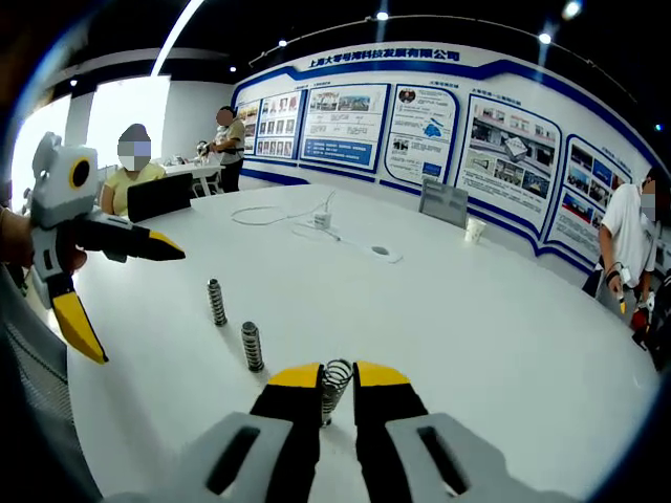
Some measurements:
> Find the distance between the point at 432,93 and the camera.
1.54 m.
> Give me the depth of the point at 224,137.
1.95 m.
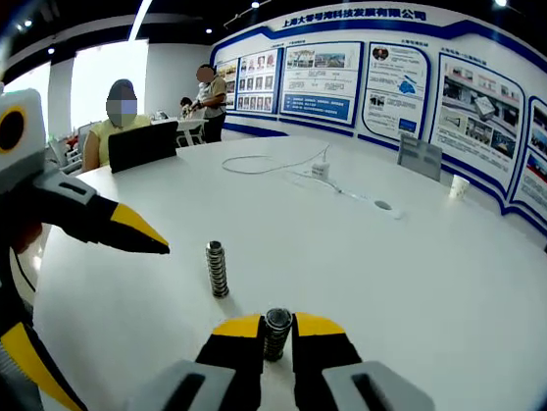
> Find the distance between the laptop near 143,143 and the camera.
0.51 m.
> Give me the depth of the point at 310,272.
0.21 m.
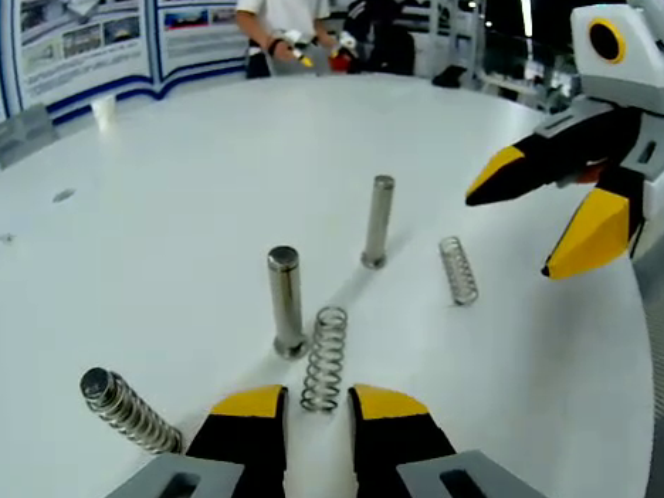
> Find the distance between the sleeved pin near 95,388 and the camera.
0.06 m.
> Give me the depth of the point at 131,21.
1.21 m.
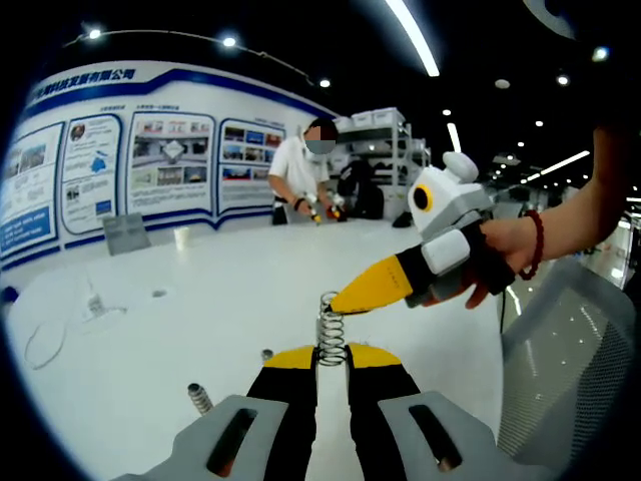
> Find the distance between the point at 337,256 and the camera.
0.71 m.
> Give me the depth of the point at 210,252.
0.72 m.
